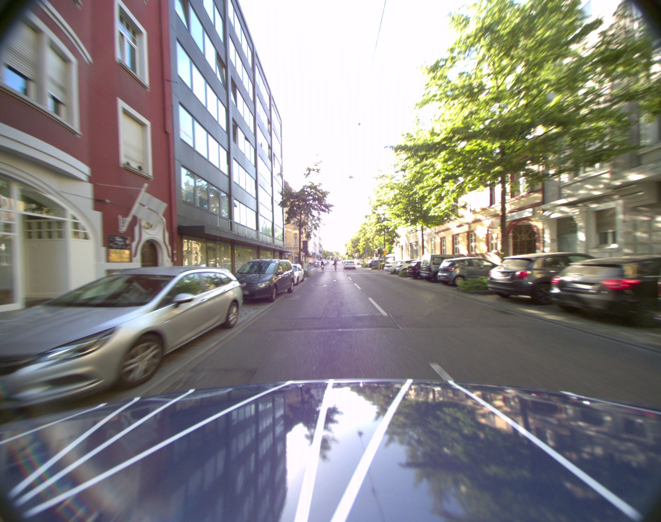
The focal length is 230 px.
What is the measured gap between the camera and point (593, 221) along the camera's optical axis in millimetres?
11144

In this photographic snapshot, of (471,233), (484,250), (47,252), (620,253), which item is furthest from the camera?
(471,233)

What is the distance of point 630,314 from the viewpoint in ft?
15.2

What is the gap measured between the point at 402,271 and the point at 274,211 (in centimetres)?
1719

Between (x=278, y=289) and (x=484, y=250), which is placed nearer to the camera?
(x=278, y=289)

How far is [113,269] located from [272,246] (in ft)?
50.7

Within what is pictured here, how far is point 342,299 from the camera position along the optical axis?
33.3ft

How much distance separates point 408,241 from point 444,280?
1074 inches

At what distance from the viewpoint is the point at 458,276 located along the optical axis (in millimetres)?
11918

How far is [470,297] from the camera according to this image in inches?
387

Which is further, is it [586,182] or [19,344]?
[586,182]

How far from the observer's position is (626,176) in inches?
358

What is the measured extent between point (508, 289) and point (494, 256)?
1270cm

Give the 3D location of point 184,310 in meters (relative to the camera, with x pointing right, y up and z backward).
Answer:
(-2.32, -0.74, -3.65)

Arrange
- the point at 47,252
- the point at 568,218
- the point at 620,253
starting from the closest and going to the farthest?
the point at 47,252 → the point at 620,253 → the point at 568,218

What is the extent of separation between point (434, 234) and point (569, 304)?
2444 centimetres

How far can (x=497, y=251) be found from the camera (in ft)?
59.3

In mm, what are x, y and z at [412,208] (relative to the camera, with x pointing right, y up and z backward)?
(6175, 4252, -17781)

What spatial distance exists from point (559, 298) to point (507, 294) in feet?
5.34

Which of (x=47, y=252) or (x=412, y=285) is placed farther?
(x=412, y=285)

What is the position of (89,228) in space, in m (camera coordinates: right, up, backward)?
(-7.30, 1.07, -7.00)

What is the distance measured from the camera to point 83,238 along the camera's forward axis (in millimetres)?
6839

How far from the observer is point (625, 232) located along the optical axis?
32.2ft
